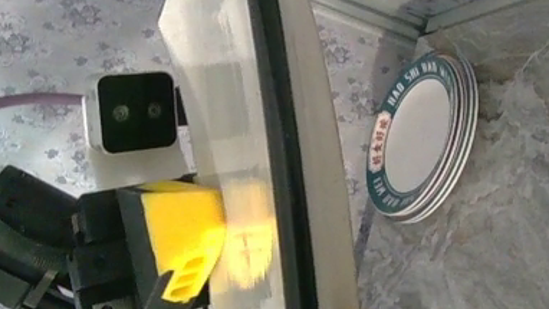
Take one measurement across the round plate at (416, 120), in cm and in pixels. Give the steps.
Physical size ≈ 18.4 cm
Edges: (381, 210), (442, 57)
Apparent size = √((442 − 381)² + (210 − 57)²) = 165 px
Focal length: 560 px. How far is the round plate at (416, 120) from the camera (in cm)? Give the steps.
Depth = focal length × physical size / apparent size = 560 × 18.4 / 165 = 62.4 cm
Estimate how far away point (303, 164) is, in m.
0.07
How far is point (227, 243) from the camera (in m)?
0.24
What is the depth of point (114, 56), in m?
0.69
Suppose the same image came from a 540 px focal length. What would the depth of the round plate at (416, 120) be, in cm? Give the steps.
Depth = focal length × physical size / apparent size = 540 × 18.4 / 165 = 60.2 cm
